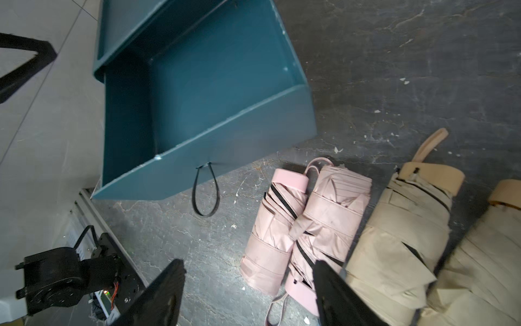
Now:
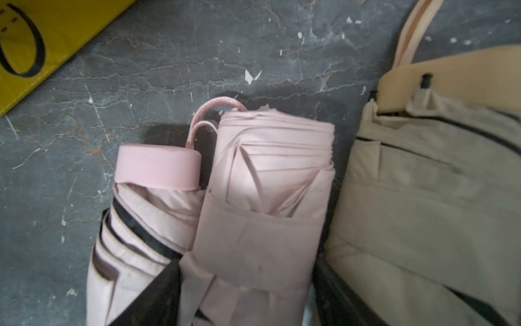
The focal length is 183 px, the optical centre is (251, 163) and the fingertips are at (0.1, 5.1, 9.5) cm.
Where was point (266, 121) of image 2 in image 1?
[343, 172]
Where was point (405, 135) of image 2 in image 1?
[402, 189]
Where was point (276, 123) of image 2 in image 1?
[347, 173]
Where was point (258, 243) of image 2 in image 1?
[333, 212]
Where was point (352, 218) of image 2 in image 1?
[376, 218]
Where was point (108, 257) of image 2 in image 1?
[270, 207]
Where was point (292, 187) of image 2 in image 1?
[348, 197]
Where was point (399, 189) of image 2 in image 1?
[394, 208]
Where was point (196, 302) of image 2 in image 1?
[304, 228]
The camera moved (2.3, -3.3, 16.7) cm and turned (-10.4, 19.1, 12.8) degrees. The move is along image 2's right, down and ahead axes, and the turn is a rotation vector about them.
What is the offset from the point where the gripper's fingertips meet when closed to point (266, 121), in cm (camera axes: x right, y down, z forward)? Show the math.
Match in image 1: (343, 172)
Lens distortion: small
With the camera's turn undone = (343, 172) rotated by (10.4, -19.1, -12.8) degrees = (273, 127)
Disparity in x = 273 - 266 = 7 px, too small to triangulate
Depth ≈ 8.1 cm
Right of the camera ≈ 0.7 cm
Down from the camera ≈ -1.7 cm
Offset = (right, down, depth) - fingertips = (0.7, -1.7, 8.1) - (0.1, 5.1, 9.5) = (0.6, -6.8, -1.4) cm
Between the fingers? no
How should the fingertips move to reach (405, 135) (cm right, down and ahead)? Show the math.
Match in image 1: (402, 189)
Lens distortion: small
With the camera's turn undone = (402, 189) rotated by (10.4, -19.1, -12.8) degrees = (318, 132)
Disparity in x = 318 - 405 = -87 px
Pixels from centre = 318 - 251 = 67 px
Depth = (focal length · move right - pixels from centre · move ahead) / disparity = (183 · 2.3 - 67 · 16.7) / (-87) = (420.9 - 1118.9) / (-87) = -698 / (-87) = 8.0 cm
Right of the camera = (x - centre x) · depth / focal length = (405 - 251) · 8.0 / 183 = 6.7 cm
Down from the camera = (y - centre y) · depth / focal length = (135 - 163) · 8.0 / 183 = -1.2 cm
Offset = (right, down, depth) - fingertips = (6.7, -1.2, 8.0) - (0.1, 5.1, 9.5) = (6.6, -6.3, -1.5) cm
Between the fingers? no
